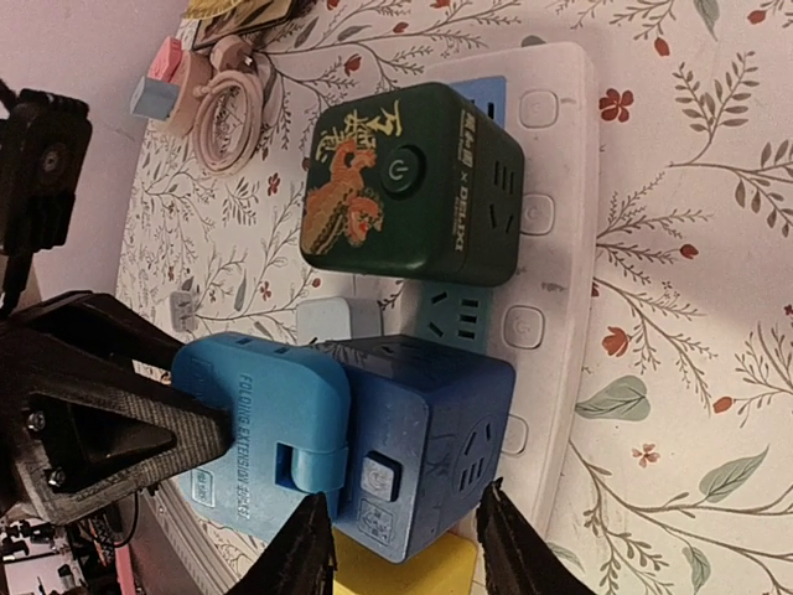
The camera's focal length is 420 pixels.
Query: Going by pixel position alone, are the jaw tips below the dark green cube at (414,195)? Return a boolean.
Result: true
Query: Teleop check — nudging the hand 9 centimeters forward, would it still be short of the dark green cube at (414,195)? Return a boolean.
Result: false
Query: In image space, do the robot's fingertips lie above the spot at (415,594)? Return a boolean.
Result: true
